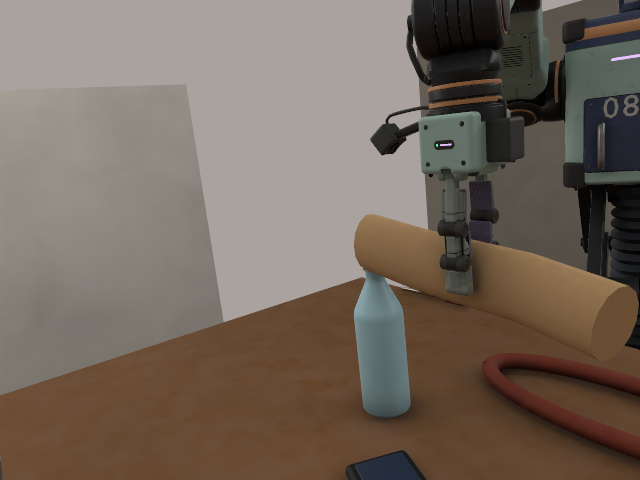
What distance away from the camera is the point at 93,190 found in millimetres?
2070

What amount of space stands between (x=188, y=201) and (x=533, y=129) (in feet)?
6.19

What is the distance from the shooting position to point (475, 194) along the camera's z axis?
0.47 metres

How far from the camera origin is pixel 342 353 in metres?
0.78

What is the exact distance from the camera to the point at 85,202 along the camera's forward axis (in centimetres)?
205.7

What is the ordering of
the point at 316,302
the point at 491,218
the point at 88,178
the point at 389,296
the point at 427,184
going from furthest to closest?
1. the point at 427,184
2. the point at 88,178
3. the point at 316,302
4. the point at 389,296
5. the point at 491,218

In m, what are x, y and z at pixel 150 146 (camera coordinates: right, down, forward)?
(-0.766, -0.422, 2.187)

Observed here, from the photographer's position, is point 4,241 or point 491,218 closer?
point 491,218

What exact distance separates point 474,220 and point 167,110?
201.5cm

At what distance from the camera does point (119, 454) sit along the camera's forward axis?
0.58 metres

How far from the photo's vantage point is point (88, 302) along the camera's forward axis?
6.909 feet

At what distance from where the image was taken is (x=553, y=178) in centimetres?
263.1

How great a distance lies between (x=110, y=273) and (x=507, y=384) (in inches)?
76.16

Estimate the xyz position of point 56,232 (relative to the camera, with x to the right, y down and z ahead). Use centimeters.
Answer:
(-109.2, -3.1, 200.5)

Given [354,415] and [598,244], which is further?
[598,244]

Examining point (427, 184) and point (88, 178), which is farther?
point (427, 184)

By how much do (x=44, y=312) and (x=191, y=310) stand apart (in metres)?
0.64

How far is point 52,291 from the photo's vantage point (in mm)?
2020

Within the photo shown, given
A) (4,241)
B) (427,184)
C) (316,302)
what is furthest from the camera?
(427,184)

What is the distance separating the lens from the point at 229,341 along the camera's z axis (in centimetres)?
87.9

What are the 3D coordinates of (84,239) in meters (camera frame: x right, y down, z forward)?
(-1.007, -0.002, 2.070)

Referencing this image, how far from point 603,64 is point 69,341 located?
2.13 meters

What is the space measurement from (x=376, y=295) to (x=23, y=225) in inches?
73.14
